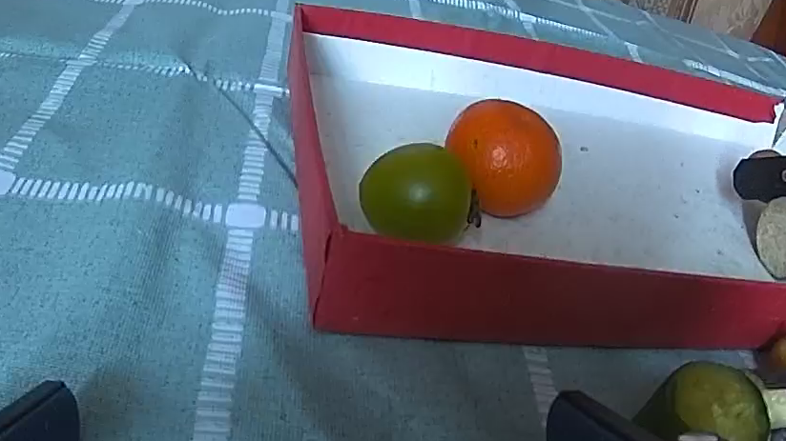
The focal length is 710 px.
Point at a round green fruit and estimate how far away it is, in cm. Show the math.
Position in the image: (415, 190)
Endpoints: (360, 186), (470, 197)
Size in pixels = √((470 - 360)² + (197 - 186)²) = 111 px
Actual size ≈ 3.4 cm
Depth = focal length × actual size / size in pixels = 710 × 3.4 / 111 = 21.7 cm
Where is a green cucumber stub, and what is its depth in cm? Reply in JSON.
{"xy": [706, 395], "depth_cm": 14.7}
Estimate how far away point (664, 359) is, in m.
0.20
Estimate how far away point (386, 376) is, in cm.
18.2
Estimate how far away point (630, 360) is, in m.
0.20
